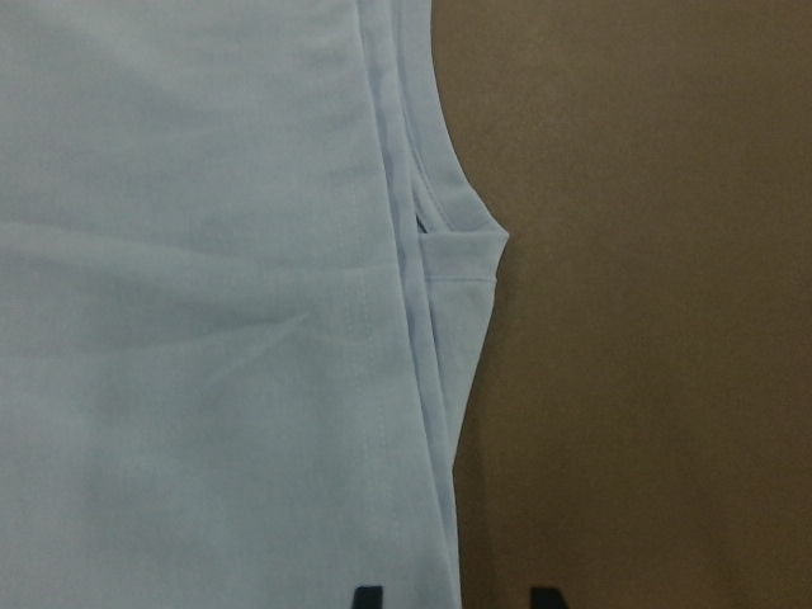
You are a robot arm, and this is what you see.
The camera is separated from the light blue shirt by twenty-one centimetres.
